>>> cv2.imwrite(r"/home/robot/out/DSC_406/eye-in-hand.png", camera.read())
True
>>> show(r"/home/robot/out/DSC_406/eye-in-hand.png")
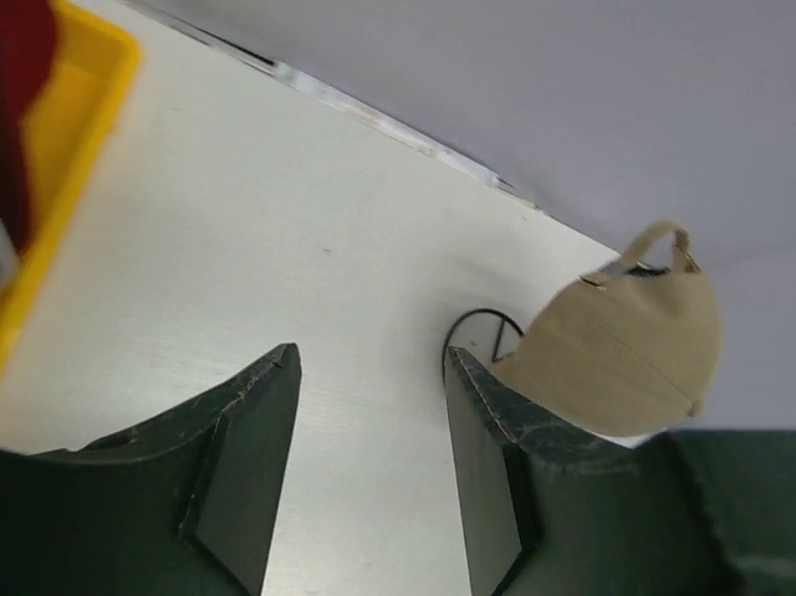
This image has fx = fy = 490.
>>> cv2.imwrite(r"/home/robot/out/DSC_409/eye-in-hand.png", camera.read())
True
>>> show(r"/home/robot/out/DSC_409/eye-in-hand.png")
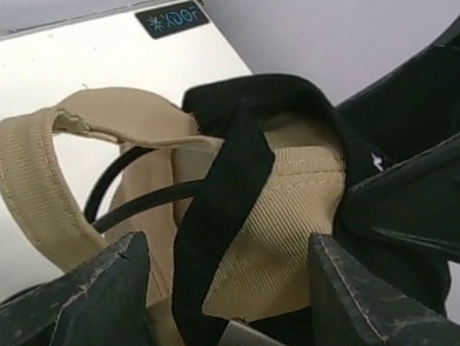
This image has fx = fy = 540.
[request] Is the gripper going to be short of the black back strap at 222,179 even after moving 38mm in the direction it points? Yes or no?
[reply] No.
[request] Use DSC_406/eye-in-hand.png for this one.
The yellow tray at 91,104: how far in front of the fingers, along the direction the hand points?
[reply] 301mm.
